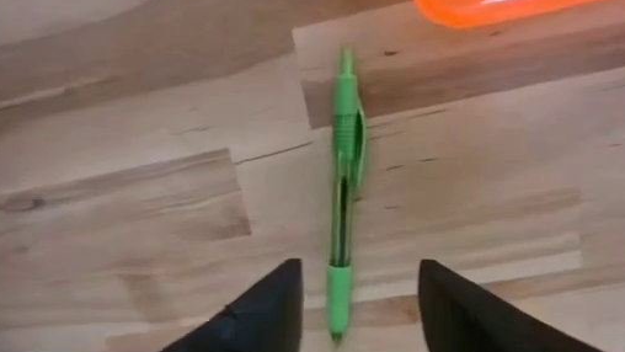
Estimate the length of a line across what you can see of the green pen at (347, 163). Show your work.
True size ≈ 13.6 cm
Opposite edges: (343, 336), (351, 53)
Size in pixels = √((351 - 343)² + (336 - 53)²) = 283 px
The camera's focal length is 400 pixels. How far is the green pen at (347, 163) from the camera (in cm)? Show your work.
Depth = focal length · true size / size in pixels = 400 · 13.6 / 283 = 19.2 cm
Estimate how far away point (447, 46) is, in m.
0.170
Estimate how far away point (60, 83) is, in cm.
18.6
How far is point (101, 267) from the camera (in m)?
0.208
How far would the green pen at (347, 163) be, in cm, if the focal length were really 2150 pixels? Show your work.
Depth = focal length · true size / size in pixels = 2150 · 13.6 / 283 = 103.3 cm
